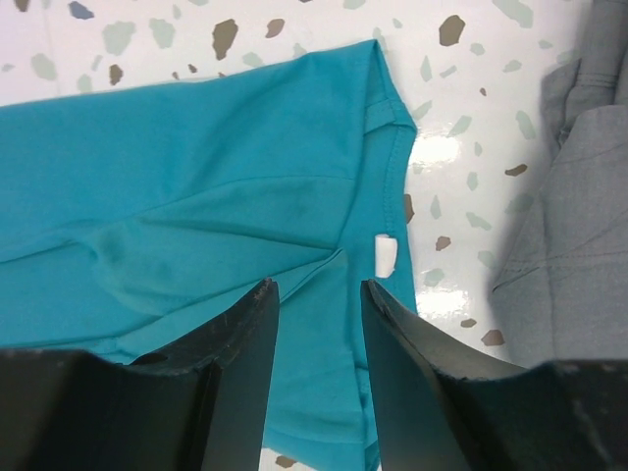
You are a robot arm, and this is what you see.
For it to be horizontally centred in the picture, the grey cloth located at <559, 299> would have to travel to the left.
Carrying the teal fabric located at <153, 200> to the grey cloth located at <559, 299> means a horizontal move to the right in the frame.
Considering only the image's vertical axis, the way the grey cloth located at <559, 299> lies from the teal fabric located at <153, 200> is down.
